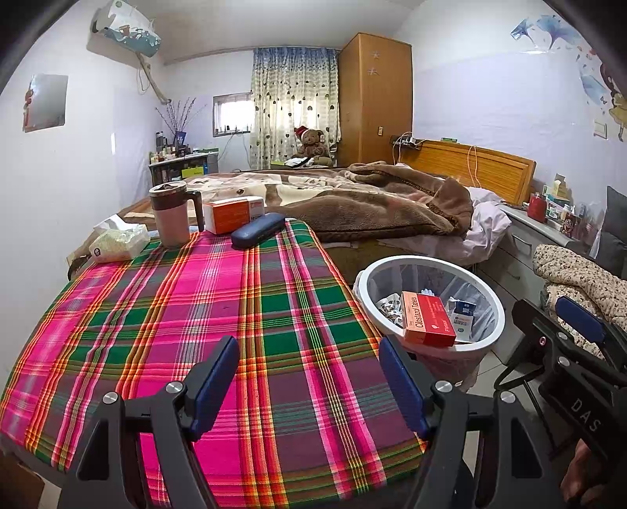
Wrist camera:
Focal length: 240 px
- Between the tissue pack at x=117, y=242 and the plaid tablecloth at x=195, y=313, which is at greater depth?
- the tissue pack
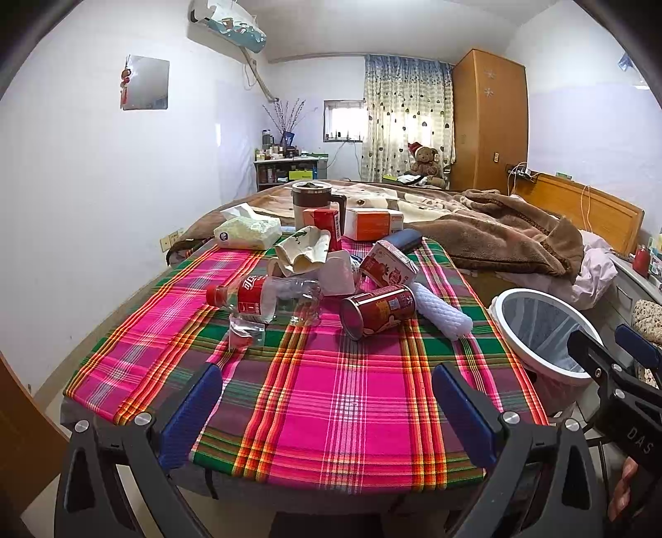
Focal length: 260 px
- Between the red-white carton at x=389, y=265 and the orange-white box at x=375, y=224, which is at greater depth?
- the orange-white box
